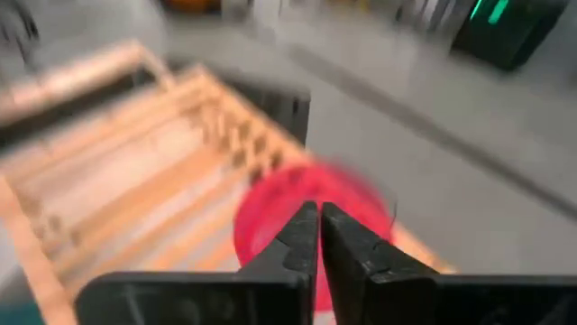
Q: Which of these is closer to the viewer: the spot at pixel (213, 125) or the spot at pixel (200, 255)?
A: The spot at pixel (200, 255)
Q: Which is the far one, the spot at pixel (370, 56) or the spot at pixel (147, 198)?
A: The spot at pixel (370, 56)
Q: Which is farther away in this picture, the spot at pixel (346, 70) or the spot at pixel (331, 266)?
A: The spot at pixel (346, 70)
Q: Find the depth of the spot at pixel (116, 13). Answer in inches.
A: 105.9 inches
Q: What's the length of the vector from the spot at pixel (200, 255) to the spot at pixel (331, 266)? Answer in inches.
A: 7.8 inches
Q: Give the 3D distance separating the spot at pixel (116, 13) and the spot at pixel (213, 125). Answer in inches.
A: 122.4 inches
